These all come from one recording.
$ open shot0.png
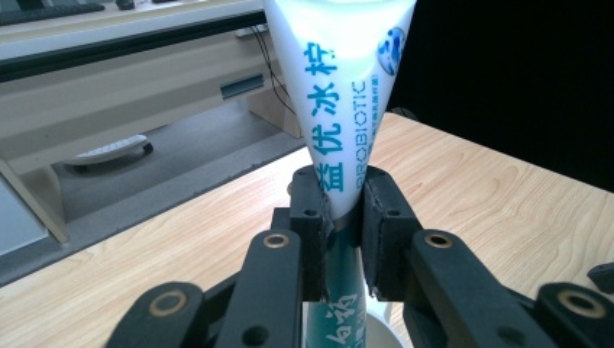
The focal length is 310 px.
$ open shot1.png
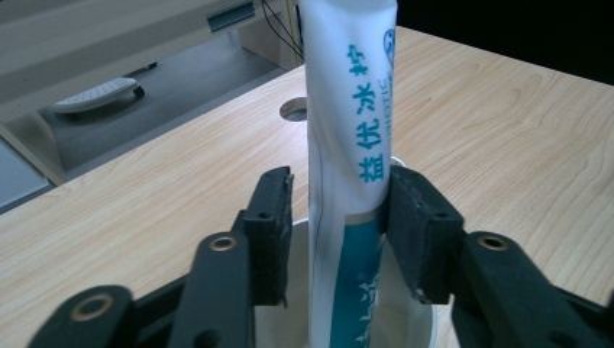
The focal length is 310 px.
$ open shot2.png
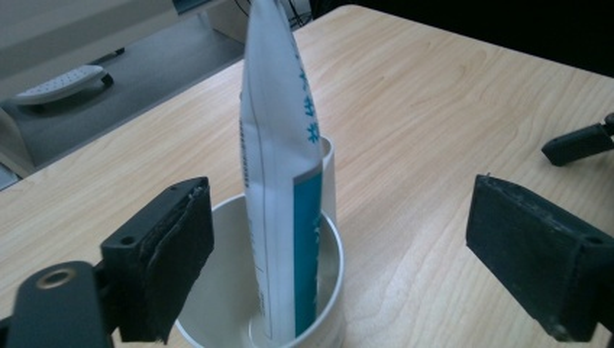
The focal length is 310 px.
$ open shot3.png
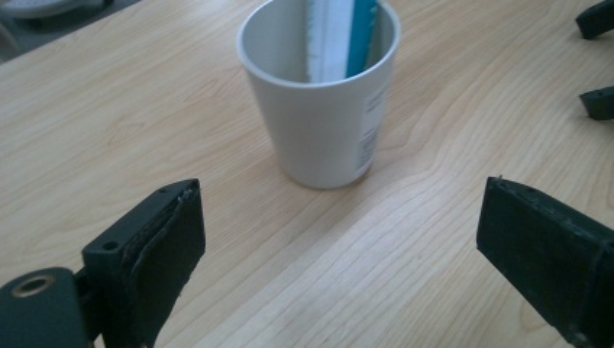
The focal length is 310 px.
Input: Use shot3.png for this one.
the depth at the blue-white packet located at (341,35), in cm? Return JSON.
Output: {"value_cm": 15.5}
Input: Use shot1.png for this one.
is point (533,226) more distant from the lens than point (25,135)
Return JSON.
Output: {"value": false}
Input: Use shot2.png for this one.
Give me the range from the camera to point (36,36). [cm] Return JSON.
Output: {"value_cm": 97.6}
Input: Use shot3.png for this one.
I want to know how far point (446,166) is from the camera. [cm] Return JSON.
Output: {"value_cm": 21.4}
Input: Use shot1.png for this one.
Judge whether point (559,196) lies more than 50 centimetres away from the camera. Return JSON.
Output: {"value": false}
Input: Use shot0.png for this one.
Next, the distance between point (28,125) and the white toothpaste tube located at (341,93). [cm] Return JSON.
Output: {"value_cm": 130.9}
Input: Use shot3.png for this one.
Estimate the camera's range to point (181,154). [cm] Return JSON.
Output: {"value_cm": 24.0}
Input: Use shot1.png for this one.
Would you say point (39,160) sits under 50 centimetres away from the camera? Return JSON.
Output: {"value": false}
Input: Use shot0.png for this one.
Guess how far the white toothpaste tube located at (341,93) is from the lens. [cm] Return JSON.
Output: {"value_cm": 7.7}
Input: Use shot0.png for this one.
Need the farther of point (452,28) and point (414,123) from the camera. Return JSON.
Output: {"value": "point (452,28)"}
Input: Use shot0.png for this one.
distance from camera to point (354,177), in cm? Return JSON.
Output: {"value_cm": 8.8}
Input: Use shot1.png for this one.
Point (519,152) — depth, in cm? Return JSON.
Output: {"value_cm": 28.2}
